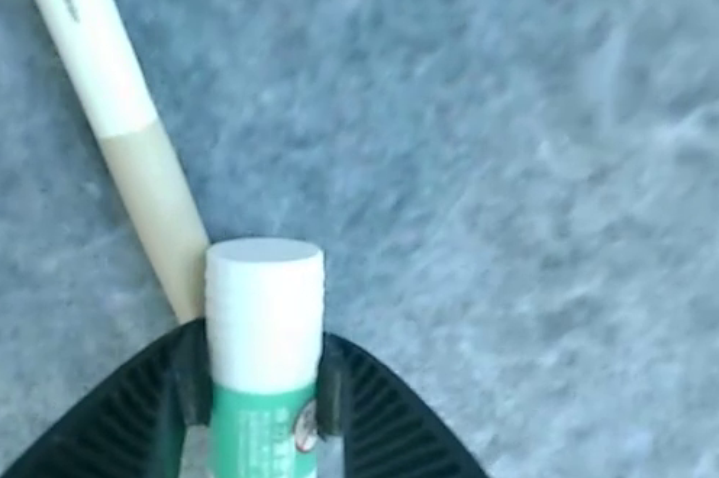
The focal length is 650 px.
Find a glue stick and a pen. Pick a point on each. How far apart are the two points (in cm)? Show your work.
Glue stick: pixel (263, 386), depth ≈ 11.7 cm
Pen: pixel (87, 39), depth ≈ 11.5 cm
Gap across the image ≈ 6.9 cm
Depth gap = 11.7 - 11.5 = 0.2 cm
Distance = √(gap across the image² + depth gap²) = √(6.9² + 0.2²) = 6.9 cm
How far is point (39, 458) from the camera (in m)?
0.092
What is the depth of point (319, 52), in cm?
12.5
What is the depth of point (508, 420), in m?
0.156
